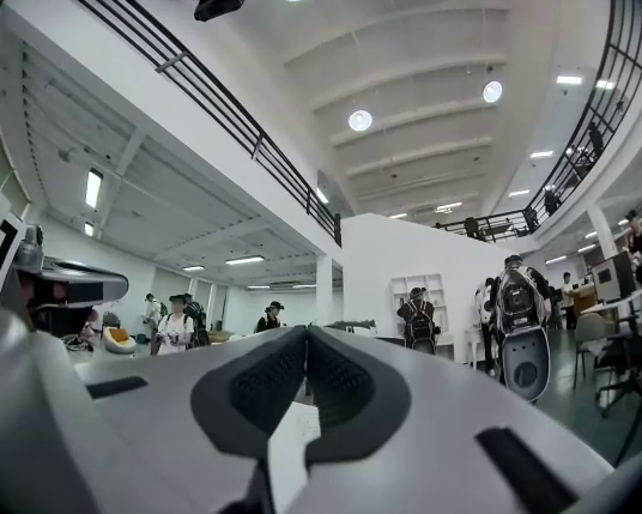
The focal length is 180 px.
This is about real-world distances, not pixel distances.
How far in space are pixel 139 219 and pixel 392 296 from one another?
222.89 inches

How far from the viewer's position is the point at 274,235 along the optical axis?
11.521 feet

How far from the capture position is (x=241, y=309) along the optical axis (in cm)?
815.4

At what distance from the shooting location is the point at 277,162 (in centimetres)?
275.8

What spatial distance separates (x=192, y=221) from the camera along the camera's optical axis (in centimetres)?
289.1

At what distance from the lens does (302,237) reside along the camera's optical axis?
298.5 cm

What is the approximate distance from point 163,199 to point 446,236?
5548 millimetres

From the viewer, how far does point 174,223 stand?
9.637ft

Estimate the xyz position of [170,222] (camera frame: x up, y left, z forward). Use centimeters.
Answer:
(64.3, 300.6, 288.5)

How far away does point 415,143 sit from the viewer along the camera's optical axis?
17.540 ft

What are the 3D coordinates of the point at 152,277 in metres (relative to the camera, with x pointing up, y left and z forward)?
(-0.881, 5.981, 4.962)

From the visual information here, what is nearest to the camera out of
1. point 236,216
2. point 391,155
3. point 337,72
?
point 236,216

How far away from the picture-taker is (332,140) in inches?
209.27

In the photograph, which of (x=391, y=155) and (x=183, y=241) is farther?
(x=391, y=155)

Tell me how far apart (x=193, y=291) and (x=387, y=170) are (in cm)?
925.5

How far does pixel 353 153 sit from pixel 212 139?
570.6cm

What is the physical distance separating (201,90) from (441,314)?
17.457 feet

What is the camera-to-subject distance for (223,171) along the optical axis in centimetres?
153.0

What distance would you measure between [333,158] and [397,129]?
2357 mm

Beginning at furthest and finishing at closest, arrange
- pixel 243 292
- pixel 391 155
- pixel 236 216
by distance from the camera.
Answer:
1. pixel 243 292
2. pixel 391 155
3. pixel 236 216

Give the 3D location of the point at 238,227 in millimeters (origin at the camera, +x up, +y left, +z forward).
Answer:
(513, 1441, 2946)

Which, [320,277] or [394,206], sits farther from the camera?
[394,206]

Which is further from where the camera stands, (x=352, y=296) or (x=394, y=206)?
(x=394, y=206)
